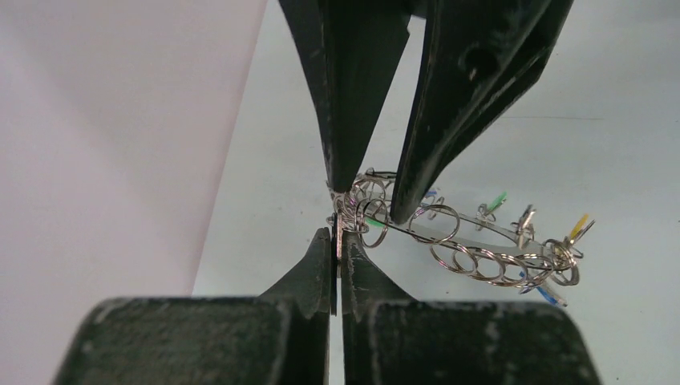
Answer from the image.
<question>Looking at this photo, what's the depth of the spot at [623, 62]? [mm] No need to be exact. Answer in a sentence.</question>
<answer>The spot at [623, 62] sits about 319mm away.</answer>
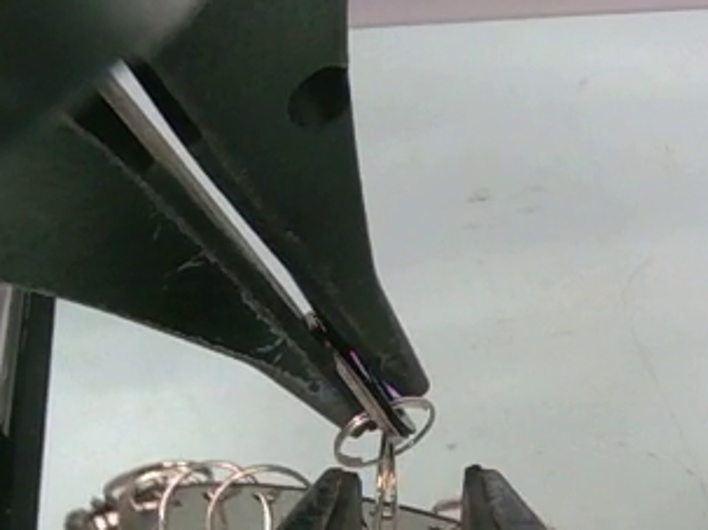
<question>Looking at this photo, what's the depth of the spot at [669, 208]? [mm] No need to be exact. Answer in a sentence.</question>
<answer>The spot at [669, 208] sits about 589mm away.</answer>
